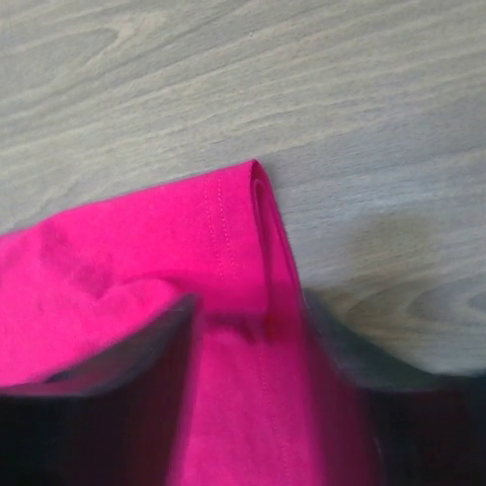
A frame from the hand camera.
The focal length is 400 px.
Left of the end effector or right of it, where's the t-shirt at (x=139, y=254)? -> left
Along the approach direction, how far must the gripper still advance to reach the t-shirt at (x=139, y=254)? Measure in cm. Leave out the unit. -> 3.9
